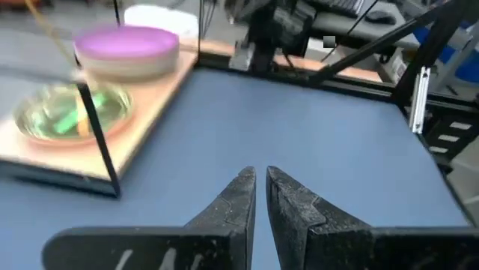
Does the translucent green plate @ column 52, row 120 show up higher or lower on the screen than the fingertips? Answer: higher
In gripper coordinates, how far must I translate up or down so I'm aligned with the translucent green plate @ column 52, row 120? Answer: down: 4.2 centimeters
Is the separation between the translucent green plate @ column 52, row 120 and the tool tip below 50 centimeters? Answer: yes
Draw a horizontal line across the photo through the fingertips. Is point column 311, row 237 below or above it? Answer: below
